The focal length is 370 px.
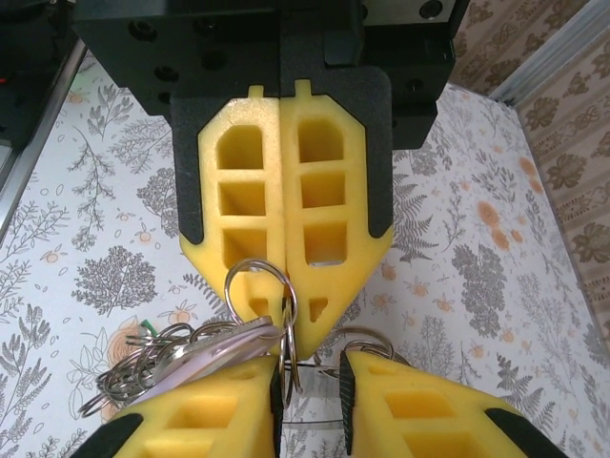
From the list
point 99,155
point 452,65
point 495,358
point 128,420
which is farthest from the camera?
point 495,358

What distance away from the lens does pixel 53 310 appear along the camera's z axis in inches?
11.07

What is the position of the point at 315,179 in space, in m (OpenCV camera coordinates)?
(0.002, -0.011, 0.087)

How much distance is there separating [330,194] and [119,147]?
340 millimetres

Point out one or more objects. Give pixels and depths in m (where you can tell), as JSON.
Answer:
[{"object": "bunched flat silvery keys", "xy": [214, 350], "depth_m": 0.078}, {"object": "small silver split ring", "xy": [253, 276]}]

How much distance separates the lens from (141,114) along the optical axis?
390mm

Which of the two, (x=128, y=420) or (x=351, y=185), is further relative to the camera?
(x=351, y=185)

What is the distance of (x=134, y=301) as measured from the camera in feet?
1.01

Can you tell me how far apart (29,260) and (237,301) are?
11.30 inches

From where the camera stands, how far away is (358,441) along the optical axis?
7.0 centimetres

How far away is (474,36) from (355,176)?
2.457 ft

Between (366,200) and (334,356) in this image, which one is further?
(334,356)

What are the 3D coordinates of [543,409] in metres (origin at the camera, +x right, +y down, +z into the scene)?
(0.270, 0.207, 0.421)

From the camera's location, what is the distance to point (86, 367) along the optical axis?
273 millimetres

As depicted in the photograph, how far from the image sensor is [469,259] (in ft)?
1.59

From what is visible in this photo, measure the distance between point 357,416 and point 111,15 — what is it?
103 mm

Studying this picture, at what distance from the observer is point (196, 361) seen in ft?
0.25

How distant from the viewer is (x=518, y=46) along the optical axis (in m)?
0.70
